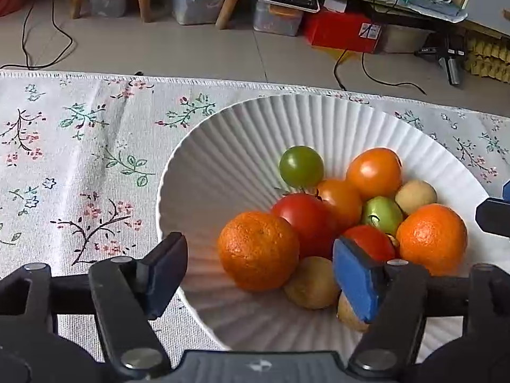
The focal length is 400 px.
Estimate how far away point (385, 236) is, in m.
0.199
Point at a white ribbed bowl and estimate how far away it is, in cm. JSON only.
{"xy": [443, 155], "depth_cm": 26.0}
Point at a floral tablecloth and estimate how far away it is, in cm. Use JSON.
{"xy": [6, 171], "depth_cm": 22.3}
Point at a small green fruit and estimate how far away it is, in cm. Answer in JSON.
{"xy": [383, 215], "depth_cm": 21.9}
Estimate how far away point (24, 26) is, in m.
0.955
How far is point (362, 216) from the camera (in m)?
0.227
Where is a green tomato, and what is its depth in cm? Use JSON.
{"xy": [300, 166], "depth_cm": 23.0}
